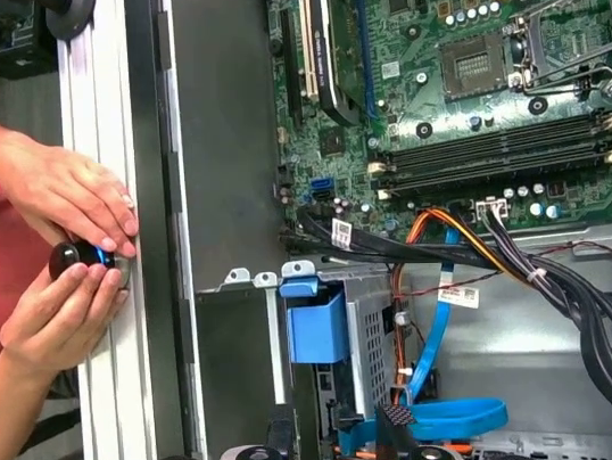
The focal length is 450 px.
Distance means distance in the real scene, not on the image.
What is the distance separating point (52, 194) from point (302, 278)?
34.4 centimetres

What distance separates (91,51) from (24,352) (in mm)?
331

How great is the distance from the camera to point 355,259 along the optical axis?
28.6 cm

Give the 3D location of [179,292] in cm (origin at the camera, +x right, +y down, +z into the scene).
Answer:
(-6.4, 3.1, 22.8)

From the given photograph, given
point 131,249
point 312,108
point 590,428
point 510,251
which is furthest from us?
point 131,249

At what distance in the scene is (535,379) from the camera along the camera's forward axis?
0.307 metres

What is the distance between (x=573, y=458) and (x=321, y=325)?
207 mm

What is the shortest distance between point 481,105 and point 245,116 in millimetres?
167

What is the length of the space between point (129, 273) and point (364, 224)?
10.48 inches

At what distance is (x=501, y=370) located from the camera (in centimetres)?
31.7

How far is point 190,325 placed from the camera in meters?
0.226

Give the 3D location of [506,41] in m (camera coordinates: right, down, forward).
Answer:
(0.137, -0.128, 0.311)

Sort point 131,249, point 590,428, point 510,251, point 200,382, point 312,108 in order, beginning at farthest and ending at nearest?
point 131,249, point 312,108, point 590,428, point 510,251, point 200,382

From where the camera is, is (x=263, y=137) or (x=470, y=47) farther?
(x=263, y=137)

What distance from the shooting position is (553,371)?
0.302m

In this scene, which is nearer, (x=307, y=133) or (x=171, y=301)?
(x=171, y=301)

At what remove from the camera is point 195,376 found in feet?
0.734

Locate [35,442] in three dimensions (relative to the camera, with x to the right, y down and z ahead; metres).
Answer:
(-0.491, 0.385, 0.796)

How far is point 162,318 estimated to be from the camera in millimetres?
226

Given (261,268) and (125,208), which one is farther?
(125,208)

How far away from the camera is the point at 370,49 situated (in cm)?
35.3

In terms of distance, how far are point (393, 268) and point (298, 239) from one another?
69 millimetres

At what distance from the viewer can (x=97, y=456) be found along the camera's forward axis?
1.568 feet
